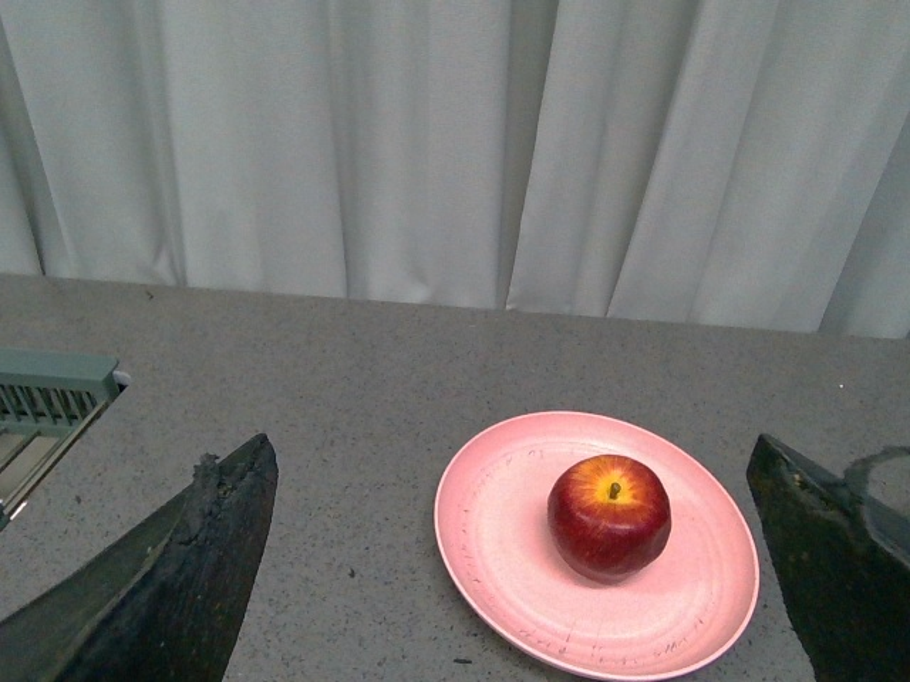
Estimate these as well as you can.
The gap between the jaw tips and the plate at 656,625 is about 0.330 meters.
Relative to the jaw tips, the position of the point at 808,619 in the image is lower.
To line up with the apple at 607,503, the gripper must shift right.
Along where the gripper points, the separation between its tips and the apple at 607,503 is 0.185 meters.
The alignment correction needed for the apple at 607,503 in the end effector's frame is 0.088 meters to the right and 0.199 meters down.
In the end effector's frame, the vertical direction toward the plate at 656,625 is down.
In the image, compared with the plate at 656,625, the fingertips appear higher.
